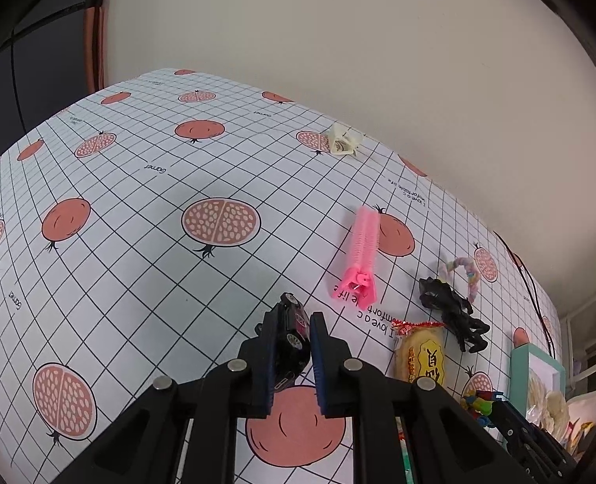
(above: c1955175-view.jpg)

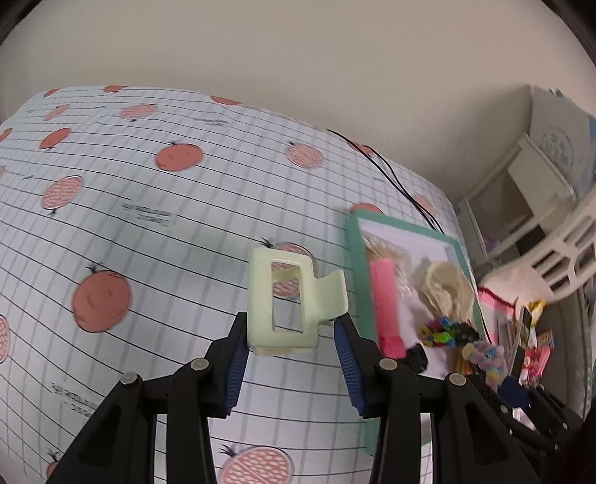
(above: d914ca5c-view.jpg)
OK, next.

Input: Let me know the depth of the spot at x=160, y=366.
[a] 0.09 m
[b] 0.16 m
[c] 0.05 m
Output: [b] 0.16 m
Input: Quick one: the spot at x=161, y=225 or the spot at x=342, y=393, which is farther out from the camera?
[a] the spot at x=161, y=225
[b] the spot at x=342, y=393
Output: [a] the spot at x=161, y=225
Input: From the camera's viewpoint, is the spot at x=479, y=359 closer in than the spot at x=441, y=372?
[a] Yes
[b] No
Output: [a] Yes
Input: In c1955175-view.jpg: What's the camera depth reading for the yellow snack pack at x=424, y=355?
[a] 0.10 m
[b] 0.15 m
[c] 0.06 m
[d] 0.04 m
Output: [b] 0.15 m
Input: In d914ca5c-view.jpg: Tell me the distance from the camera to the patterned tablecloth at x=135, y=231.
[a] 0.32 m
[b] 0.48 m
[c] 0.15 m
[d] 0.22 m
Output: [d] 0.22 m
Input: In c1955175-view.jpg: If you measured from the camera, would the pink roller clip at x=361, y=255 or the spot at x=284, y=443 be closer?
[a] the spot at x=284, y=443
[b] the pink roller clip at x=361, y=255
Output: [a] the spot at x=284, y=443
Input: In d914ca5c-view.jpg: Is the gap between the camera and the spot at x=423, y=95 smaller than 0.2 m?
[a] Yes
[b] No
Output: [b] No
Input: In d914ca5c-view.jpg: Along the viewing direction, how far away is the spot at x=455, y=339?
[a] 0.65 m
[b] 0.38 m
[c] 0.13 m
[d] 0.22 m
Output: [d] 0.22 m
